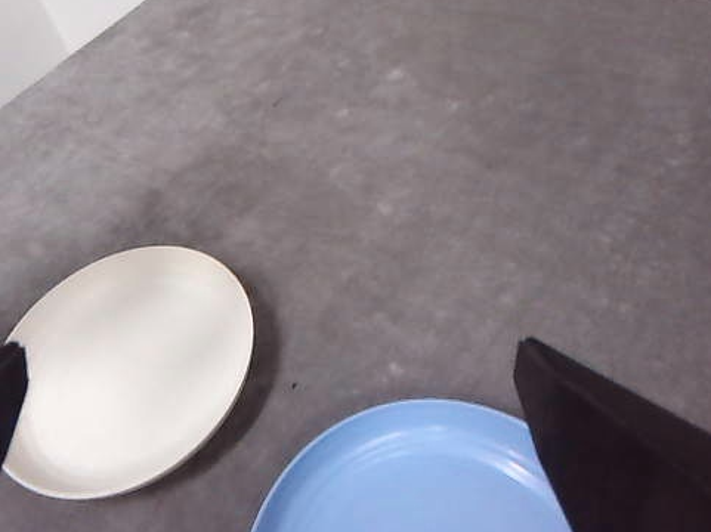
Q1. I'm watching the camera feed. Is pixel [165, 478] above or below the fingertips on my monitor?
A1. below

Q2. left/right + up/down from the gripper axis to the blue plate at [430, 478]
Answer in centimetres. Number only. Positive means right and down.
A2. 9.0, 20.9

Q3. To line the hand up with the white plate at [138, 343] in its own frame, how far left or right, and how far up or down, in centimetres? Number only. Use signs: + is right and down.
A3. -10.0, 20.9

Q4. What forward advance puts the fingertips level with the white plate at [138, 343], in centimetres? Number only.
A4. 32.4

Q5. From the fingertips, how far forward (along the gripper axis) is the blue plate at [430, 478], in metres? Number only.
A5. 0.190

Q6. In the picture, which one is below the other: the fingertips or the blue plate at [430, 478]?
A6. the blue plate at [430, 478]

